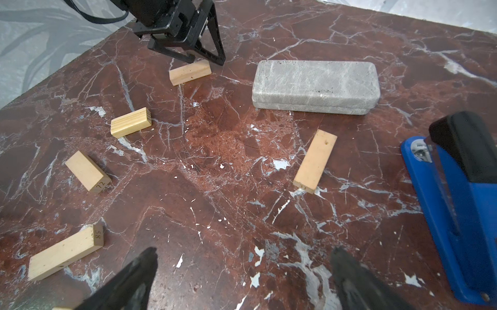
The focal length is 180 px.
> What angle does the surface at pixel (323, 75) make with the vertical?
88°
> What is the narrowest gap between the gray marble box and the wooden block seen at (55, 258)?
24.6 cm
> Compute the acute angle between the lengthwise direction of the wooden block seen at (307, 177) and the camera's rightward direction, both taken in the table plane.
59°
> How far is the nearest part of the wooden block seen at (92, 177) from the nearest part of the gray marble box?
22.6 cm
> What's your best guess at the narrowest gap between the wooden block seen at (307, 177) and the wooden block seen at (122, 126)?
23.5 cm
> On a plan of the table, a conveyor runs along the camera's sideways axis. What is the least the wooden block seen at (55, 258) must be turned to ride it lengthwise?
27°
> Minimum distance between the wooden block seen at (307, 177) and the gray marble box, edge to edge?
3.6 cm
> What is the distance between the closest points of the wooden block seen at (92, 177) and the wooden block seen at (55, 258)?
4.6 cm
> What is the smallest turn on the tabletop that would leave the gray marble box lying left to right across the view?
11°
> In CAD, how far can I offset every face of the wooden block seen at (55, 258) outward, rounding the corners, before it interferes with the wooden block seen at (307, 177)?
23.5 cm
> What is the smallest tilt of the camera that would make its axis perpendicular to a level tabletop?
29°
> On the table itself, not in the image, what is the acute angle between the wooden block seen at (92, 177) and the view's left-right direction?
34°
